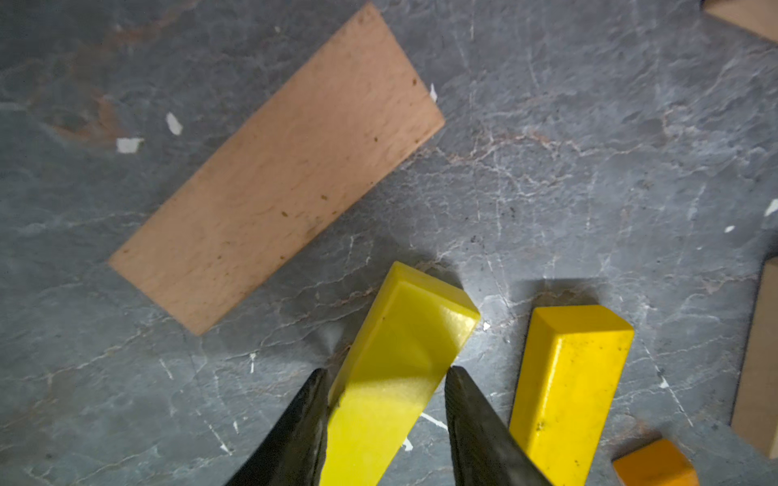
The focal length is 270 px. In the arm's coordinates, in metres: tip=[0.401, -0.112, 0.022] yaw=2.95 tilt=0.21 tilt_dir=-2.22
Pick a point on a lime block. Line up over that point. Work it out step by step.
Lime block: at (400, 333)
Where the gripper would land: (387, 386)
Gap right in the image ≈ 0.003 m
Gap up in the image ≈ 0.026 m
Image right, in the arm's axes = (cos(yaw), sin(yaw)) = (cos(2.95), sin(2.95)) = (-0.982, 0.190)
Image up, in the arm's axes = (-sin(yaw), cos(yaw)) = (-0.190, -0.982)
Move = gap right × image right + gap up × image up = 0.003 × (-0.982, 0.190) + 0.026 × (-0.190, -0.982) = (-0.008, -0.025) m
Goal = tip + move = (0.401, -0.112) + (-0.008, -0.025) = (0.393, -0.137) m
Distance to move = √((-0.008)² + (-0.025)²) = 0.026 m
Lined up already (within 0.02 m)? 0.026 ≥ 0.02, so no
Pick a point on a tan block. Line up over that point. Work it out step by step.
Tan block: at (277, 168)
Where the gripper would land: (387, 386)
Gap right in the image ≈ -0.028 m
Gap up in the image ≈ 0.070 m
Image right, in the arm's axes = (cos(yaw), sin(yaw)) = (cos(2.95), sin(2.95)) = (-0.982, 0.190)
Image up, in the arm's axes = (-sin(yaw), cos(yaw)) = (-0.190, -0.982)
Move = gap right × image right + gap up × image up = -0.028 × (-0.982, 0.190) + 0.070 × (-0.190, -0.982) = (0.014, -0.074) m
Goal = tip + move = (0.401, -0.112) + (0.014, -0.074) = (0.415, -0.186) m
Distance to move = √(0.014² + (-0.074)²) = 0.075 m
Lined up already (within 0.02 m)? 0.075 ≥ 0.02, so no
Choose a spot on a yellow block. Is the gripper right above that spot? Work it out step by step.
Yellow block: at (568, 378)
Where the gripper would land: (387, 386)
Gap right in the image ≈ 0.062 m
Gap up in the image ≈ 0.003 m
Image right, in the arm's axes = (cos(yaw), sin(yaw)) = (cos(2.95), sin(2.95)) = (-0.982, 0.190)
Image up, in the arm's axes = (-sin(yaw), cos(yaw)) = (-0.190, -0.982)
Move = gap right × image right + gap up × image up = 0.062 × (-0.982, 0.190) + 0.003 × (-0.190, -0.982) = (-0.061, 0.009) m
Goal = tip + move = (0.401, -0.112) + (-0.061, 0.009) = (0.340, -0.103) m
Distance to move = √((-0.061)² + 0.009²) = 0.062 m
Lined up (within 0.02 m)? 0.062 ≥ 0.02, so no
